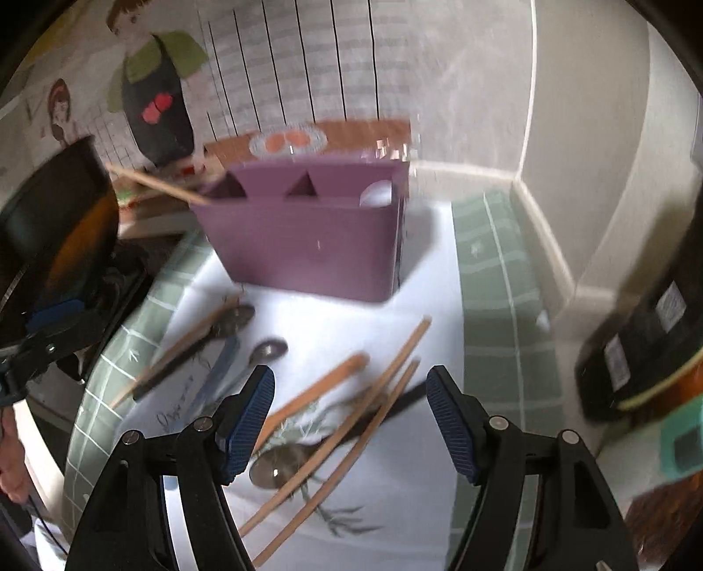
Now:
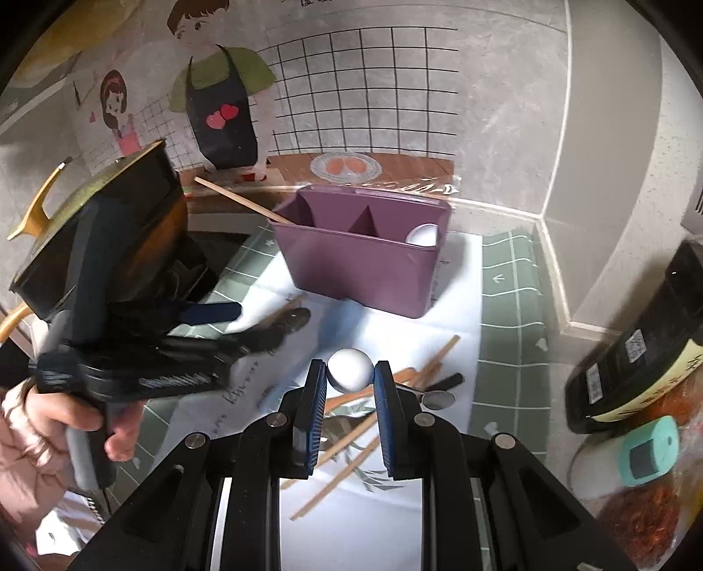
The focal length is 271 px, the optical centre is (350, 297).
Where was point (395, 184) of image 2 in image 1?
[343, 153]
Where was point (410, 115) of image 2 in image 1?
[354, 73]
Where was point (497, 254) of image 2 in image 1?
[471, 223]
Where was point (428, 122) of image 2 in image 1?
[376, 79]
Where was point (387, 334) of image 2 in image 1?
[345, 326]
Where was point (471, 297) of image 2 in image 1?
[446, 274]
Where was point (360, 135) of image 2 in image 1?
[300, 105]
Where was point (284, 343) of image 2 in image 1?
[222, 351]
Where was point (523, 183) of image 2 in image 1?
[493, 139]
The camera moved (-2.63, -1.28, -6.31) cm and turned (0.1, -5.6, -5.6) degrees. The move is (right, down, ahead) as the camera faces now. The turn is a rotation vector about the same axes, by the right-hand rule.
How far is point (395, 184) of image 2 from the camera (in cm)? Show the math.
In image 1: (343, 153)
Lens distortion: too large to triangulate
Estimated depth ≈ 38.3 cm
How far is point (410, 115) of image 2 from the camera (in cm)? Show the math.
In image 1: (354, 73)
Lens distortion: too large to triangulate
Estimated depth ≈ 29.3 cm
